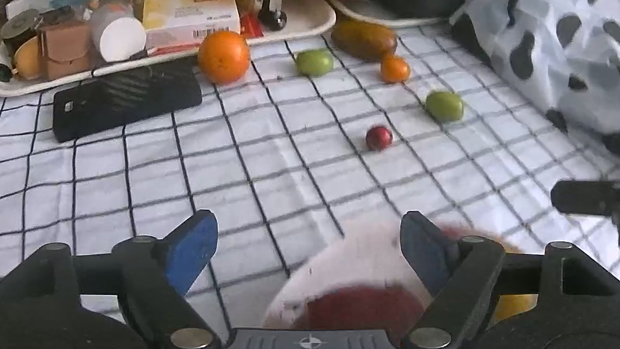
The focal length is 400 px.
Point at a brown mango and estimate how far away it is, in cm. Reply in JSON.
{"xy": [363, 39], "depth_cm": 43.1}
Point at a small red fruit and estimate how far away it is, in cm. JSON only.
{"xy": [378, 137], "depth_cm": 33.1}
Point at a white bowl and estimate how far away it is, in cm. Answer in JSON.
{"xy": [346, 264], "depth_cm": 23.1}
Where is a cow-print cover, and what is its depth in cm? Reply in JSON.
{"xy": [612, 25], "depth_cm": 41.2}
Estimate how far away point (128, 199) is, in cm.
28.0
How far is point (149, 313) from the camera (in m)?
0.067
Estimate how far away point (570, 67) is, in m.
0.403
